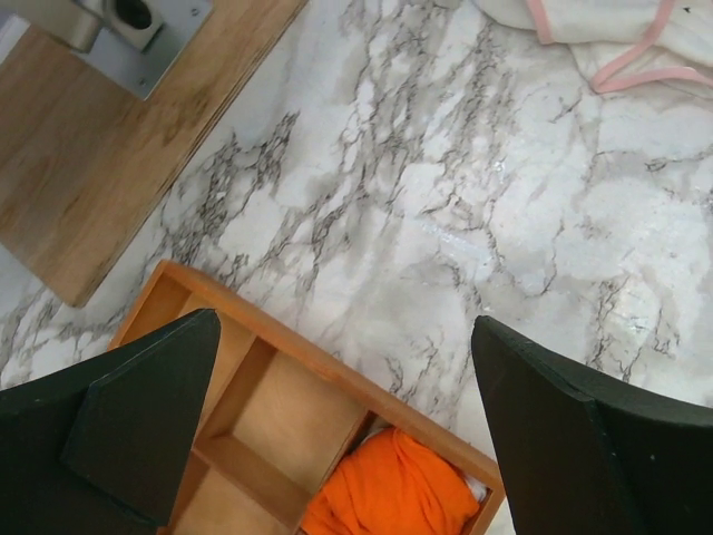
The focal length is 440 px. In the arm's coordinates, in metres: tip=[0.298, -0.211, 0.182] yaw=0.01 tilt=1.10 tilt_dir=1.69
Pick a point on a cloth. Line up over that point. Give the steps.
Cloth: pixel (392, 487)
Where the gripper would land: (401, 348)
Error right in the image: about -0.002 m
Error up in the image: about -0.081 m
Image right, in the arm's axes = (cos(yaw), sin(yaw)) = (cos(0.01), sin(0.01)) = (1.000, 0.010)
Image up, in the arm's axes = (-sin(yaw), cos(yaw)) = (-0.010, 1.000)
Move = error right * image right + error up * image up = -0.002 * (1.000, 0.010) + (-0.081) * (-0.010, 1.000) = (-0.001, -0.081) m
Target = tip + move = (0.298, -0.211) + (-0.001, -0.081) = (0.297, -0.292) m
Distance to move = sqrt((-0.001)^2 + (-0.081)^2) = 0.081 m
Lined up already (within 0.02 m)? 0.081 >= 0.02, so no
